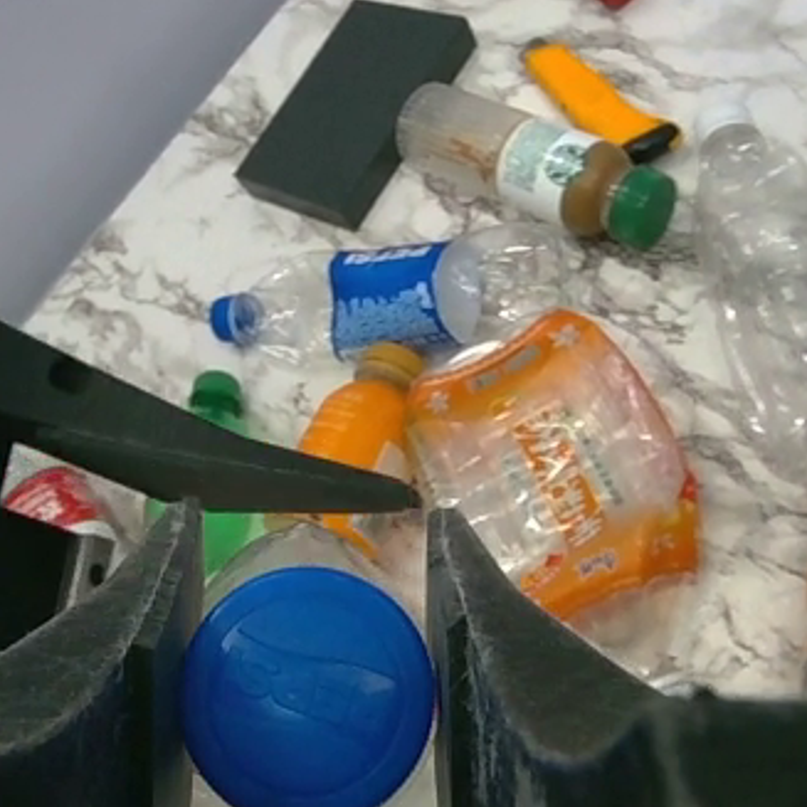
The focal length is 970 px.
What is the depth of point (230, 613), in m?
0.11
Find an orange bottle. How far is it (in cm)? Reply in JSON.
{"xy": [359, 423], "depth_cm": 49.8}
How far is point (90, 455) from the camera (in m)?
0.21
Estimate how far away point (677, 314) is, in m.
0.51
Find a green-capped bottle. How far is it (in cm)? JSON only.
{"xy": [218, 393], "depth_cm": 57.9}
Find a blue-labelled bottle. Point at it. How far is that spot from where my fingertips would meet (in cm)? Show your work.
Where the fingertips would meet: pixel (332, 534), depth ≈ 14.9 cm
Blue-labelled bottle: pixel (309, 672), depth ≈ 10.6 cm
Forward = object depth − fingertip depth = 10.6 − 14.9 = -4.3 cm
Right of the fingertips ≈ -0.1 cm
Down from the fingertips ≈ 1.0 cm
Straight-line distance = √(forward² + right² + down²) = √((-4.3)² + (-0.1)² + 1.0²) = 4.4 cm
